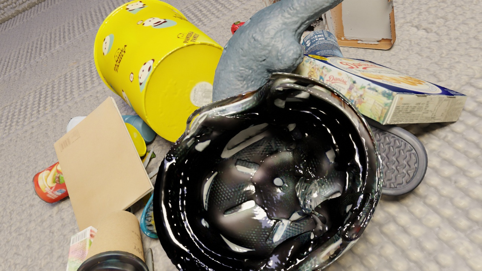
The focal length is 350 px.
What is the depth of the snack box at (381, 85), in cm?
51.1
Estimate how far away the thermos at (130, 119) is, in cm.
75.6
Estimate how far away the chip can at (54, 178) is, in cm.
66.5
